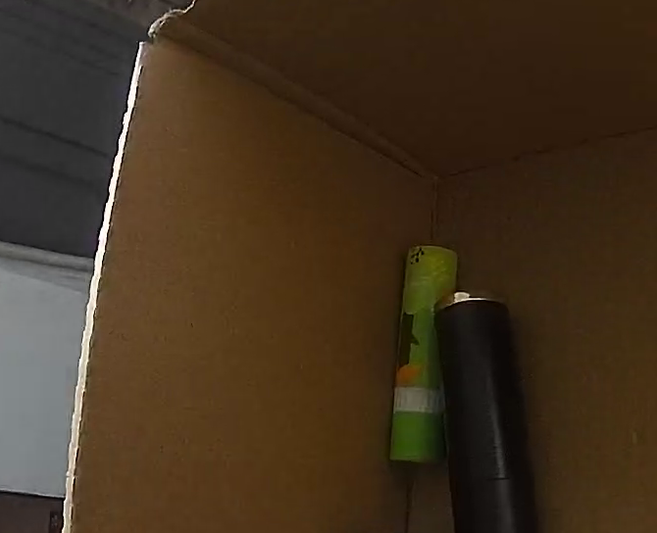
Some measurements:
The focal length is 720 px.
Q: Along the viewing direction, how far away is the spot at (139, 160) in cm? Round it.
A: It's 17 centimetres away.
Q: Any idea how far the spot at (490, 121) is from the spot at (404, 160) in cm? Round it.
A: Somewhere around 4 centimetres.
Q: What's the depth to the spot at (490, 121) in cm? Round it.
A: The camera is 20 centimetres from the spot at (490, 121).
Q: distance from camera to the spot at (3, 33) in cm? Round it.
A: Somewhere near 97 centimetres.
Q: which is nearer, the spot at (471, 529) or the spot at (404, 160)
A: The spot at (471, 529) is in front.
Q: The spot at (228, 166) and the spot at (527, 25): which is further from the camera?
A: The spot at (228, 166) is the more distant one.
Q: What is the true 3D distance from the spot at (527, 25) to the spot at (228, 166) in cm? Round it.
A: It's about 8 centimetres.
